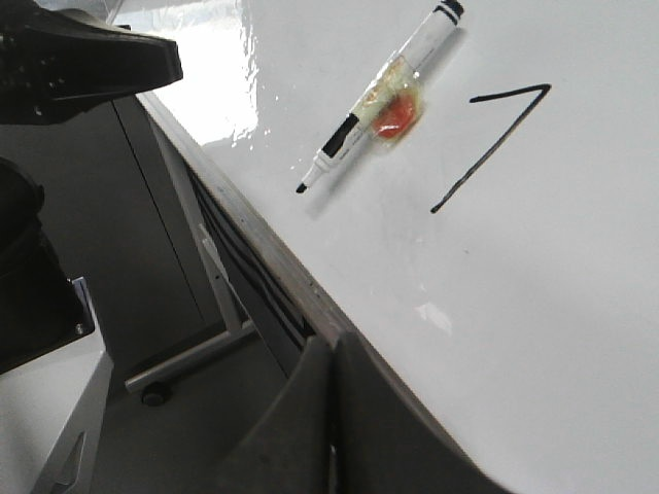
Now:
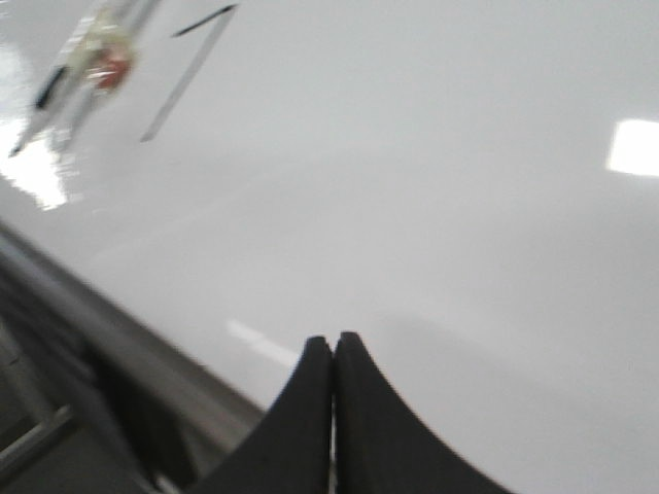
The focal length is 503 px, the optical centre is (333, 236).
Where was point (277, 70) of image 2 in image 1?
[599, 182]
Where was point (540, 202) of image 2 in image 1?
out of view
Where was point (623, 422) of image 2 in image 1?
out of view
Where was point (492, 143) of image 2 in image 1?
out of view
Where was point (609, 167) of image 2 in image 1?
out of view
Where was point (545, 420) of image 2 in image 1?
out of view
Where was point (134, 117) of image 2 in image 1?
[416, 182]
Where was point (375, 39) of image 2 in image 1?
out of view
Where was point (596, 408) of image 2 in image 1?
out of view
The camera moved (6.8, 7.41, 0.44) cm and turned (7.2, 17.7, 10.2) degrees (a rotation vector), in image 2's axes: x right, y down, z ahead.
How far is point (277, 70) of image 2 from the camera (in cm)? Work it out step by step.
In image 1: (599, 182)
Lens distortion: small
Without the rotation = (599, 182) rotated by (-7.2, -17.7, -10.2) degrees = (416, 220)
Parallax in y = 220 - 70 = 150 px
Pixels from centre = 220 - 236 = -16 px
Depth = (focal length * move down - pixels from centre * move ahead) / parallax = (503 * 7.41 - (-16) * 0.44) / 150 = (3727.23 - (-7.04)) / 150 = 3734.27 / 150 = 24.9 cm
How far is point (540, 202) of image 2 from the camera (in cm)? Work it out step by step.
In image 1: out of view, so can't triangulate
Depth by eye ~ 17.1 cm
